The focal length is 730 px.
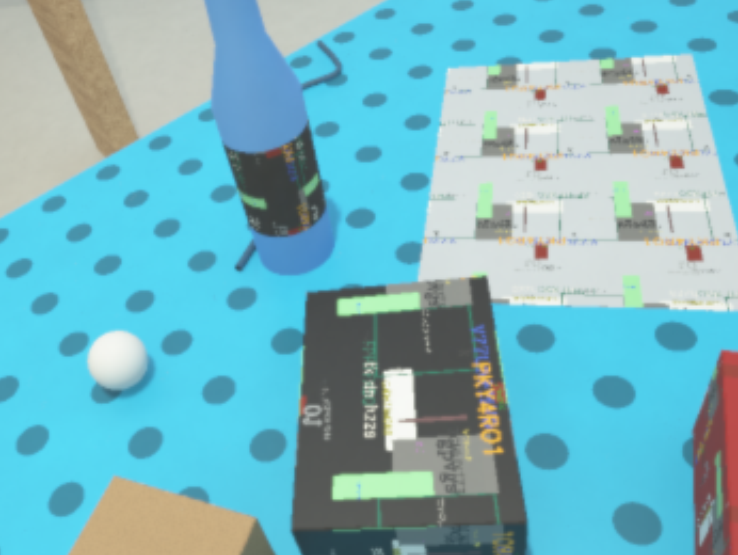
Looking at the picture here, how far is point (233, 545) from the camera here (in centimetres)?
33.9

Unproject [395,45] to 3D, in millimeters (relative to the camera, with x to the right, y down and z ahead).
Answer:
(25, -235, 759)

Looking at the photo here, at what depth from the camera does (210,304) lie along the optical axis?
1.767ft

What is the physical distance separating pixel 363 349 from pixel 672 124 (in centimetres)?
34.8

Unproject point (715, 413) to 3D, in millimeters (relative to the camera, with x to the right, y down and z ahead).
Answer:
(165, 66, 369)

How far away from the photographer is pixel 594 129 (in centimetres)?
62.3

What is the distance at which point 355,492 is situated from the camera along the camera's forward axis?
14.30 inches

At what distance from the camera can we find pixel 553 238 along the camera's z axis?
54.2 centimetres

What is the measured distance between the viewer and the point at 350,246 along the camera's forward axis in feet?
1.846

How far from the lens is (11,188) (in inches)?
89.15

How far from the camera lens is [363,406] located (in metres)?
0.398

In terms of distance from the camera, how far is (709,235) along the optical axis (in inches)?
20.70

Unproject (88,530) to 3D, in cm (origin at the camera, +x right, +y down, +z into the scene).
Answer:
(-14.0, 12.6, 35.2)
